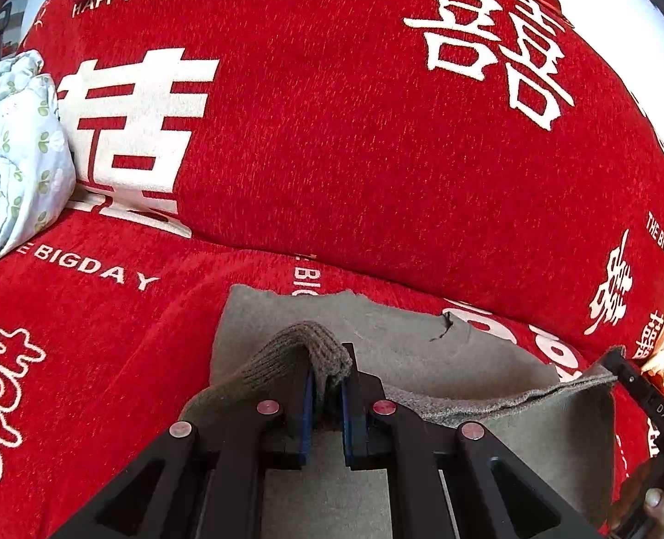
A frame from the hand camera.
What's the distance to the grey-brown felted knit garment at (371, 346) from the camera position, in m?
Roughly 0.276 m from the viewpoint.
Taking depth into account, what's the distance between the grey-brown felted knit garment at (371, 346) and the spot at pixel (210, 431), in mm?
Estimated: 224 mm.
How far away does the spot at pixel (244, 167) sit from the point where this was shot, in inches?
12.0 in or so.
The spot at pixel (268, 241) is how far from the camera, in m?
Maybe 0.363 m.
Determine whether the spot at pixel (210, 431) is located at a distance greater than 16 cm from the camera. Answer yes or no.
no
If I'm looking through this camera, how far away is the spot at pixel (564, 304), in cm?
34.7 cm from the camera.
